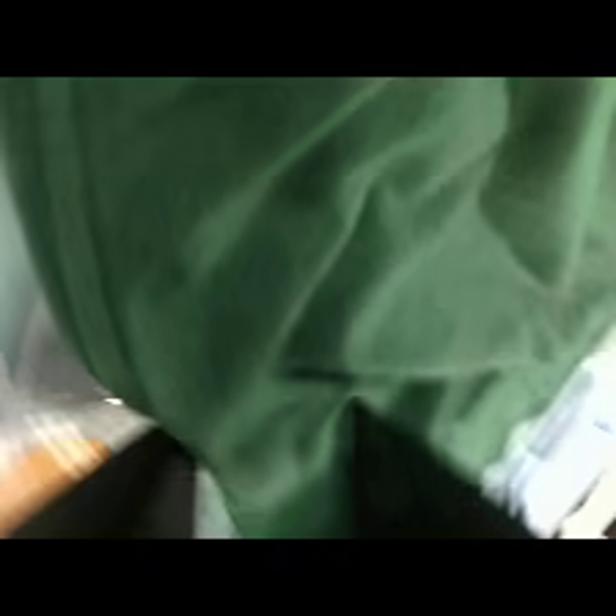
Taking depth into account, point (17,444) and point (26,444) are 0.2 cm apart.
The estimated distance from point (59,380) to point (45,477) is 2.7 cm.
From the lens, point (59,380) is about 13.6 cm away.
